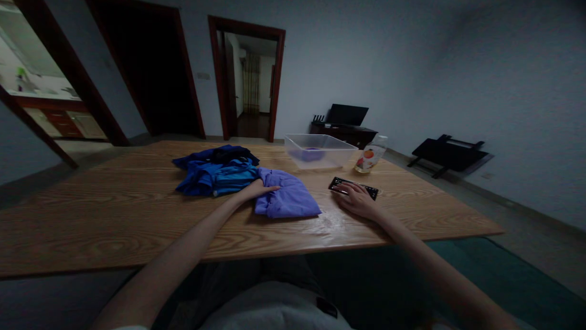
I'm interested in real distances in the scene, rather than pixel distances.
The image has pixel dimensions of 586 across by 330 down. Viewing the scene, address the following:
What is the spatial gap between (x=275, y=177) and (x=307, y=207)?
0.559ft

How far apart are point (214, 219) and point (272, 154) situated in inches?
21.71

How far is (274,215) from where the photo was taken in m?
0.379

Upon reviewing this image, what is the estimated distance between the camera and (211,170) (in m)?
0.447

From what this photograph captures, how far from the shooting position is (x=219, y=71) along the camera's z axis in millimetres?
2116

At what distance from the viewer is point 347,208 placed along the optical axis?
45.8 cm

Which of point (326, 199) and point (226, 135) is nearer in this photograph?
point (326, 199)

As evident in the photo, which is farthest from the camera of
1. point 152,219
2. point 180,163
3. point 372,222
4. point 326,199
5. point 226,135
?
point 226,135

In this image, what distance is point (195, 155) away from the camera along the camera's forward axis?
1.709ft

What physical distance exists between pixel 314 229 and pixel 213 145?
2.613 ft

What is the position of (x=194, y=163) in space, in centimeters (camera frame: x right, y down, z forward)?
(-34.4, -0.5, 50.0)

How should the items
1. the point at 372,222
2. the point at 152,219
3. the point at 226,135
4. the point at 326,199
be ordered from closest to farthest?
the point at 152,219, the point at 372,222, the point at 326,199, the point at 226,135

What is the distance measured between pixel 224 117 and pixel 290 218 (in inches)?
110.58

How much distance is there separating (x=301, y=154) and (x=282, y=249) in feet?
1.468

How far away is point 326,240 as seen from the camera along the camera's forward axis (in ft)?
1.198

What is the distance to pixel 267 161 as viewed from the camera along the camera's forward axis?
724 millimetres

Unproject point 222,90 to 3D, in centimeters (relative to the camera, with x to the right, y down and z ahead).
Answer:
(-113.3, -157.7, 230.4)

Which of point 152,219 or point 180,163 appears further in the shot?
point 180,163

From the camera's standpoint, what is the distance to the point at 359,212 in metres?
0.443

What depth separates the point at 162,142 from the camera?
851mm

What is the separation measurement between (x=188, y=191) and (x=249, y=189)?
0.623 ft

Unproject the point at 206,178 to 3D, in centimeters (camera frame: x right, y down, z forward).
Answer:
(-26.4, 5.2, 43.5)
